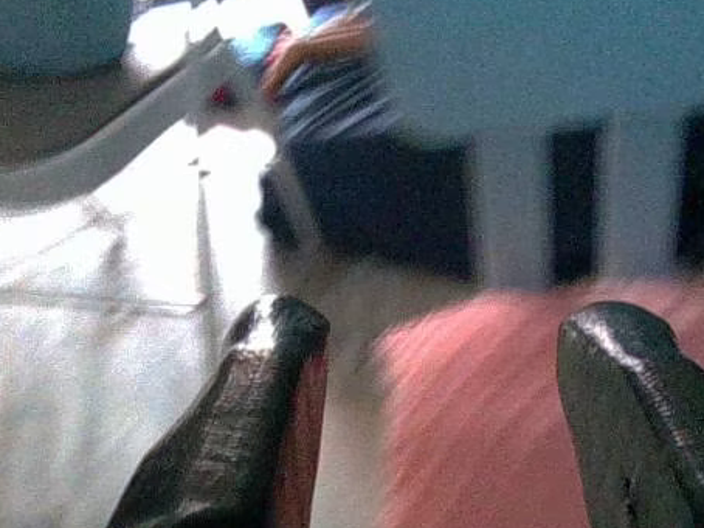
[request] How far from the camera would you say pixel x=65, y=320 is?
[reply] 94.7 centimetres.
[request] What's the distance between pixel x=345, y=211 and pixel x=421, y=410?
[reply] 58.2 centimetres.
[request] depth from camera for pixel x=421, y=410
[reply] 34.6 centimetres.
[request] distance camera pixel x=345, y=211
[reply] 90.6 centimetres.
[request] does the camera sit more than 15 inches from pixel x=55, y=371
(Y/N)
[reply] Y.
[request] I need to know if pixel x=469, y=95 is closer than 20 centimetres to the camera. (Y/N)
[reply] N.
